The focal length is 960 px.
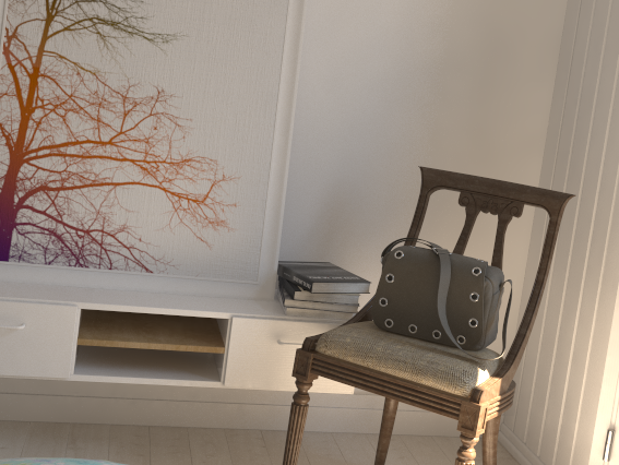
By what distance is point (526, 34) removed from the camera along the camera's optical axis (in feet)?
9.80

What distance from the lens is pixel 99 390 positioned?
295 cm

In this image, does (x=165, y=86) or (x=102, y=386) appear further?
(x=102, y=386)

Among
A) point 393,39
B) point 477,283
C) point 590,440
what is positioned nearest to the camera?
point 477,283

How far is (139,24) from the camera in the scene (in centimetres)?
272

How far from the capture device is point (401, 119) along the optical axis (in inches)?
117

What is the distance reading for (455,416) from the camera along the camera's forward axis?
223cm

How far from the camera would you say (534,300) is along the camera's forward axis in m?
2.49

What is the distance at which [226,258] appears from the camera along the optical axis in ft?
9.21

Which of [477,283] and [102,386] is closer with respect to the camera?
[477,283]

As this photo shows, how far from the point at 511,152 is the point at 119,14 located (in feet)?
4.16

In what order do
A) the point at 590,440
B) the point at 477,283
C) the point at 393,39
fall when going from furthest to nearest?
the point at 393,39
the point at 590,440
the point at 477,283

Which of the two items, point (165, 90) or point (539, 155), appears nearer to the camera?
point (165, 90)

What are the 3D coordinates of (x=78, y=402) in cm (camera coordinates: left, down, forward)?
(67, 50, 294)

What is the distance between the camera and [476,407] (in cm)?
219

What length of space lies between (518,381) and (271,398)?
80 cm

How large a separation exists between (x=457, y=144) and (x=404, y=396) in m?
1.00

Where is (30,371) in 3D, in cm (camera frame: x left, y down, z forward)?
(71, 35, 257)

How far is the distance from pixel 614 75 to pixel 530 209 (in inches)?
23.6

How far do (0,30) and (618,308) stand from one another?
5.96 feet

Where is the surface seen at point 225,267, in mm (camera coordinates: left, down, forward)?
(238, 100, 2808)

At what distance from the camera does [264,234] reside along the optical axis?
2821 mm

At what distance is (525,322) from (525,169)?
757 millimetres
